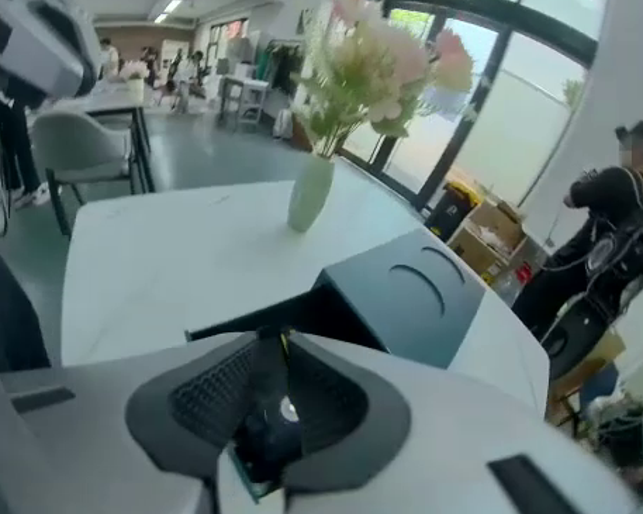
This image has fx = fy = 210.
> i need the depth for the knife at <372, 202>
Can't see any knife.
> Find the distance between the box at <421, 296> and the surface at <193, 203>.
1.2 feet.
